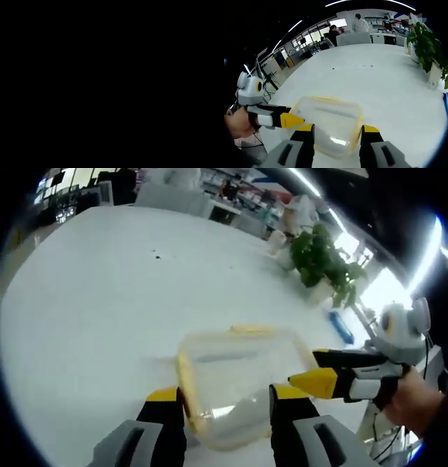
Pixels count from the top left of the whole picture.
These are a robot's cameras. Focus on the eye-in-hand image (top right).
How much distance separates the camera from the table at (388, 80)? Measure in cm. Number only.

23.9

How far from the camera would you say pixel (309, 89) is? Measure in cm. Number only.

34.5

Tell me: pixel (320, 94) or pixel (317, 150), which is nearer the camera?

pixel (317, 150)

